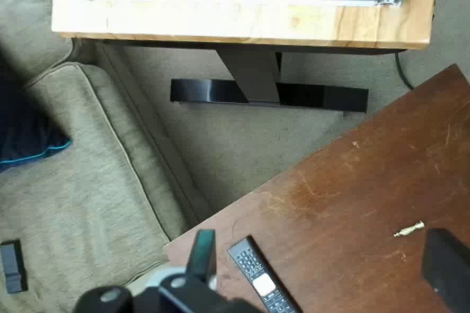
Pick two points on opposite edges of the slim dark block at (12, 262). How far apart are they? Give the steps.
Actual span ≈ 12.8 cm
Endpoints: (8, 240), (18, 292)
Span in pixels = √((18 - 8)² + (292 - 240)²) = 53 px
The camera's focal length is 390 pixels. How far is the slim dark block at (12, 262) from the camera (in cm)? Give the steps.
Depth = focal length · actual span / span in pixels = 390 · 12.8 / 53 = 94.2 cm
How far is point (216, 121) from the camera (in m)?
1.32
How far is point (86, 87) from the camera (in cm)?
94.4
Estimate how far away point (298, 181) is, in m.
0.75
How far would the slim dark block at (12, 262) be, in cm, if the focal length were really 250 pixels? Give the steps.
Depth = focal length · actual span / span in pixels = 250 · 12.8 / 53 = 60.4 cm
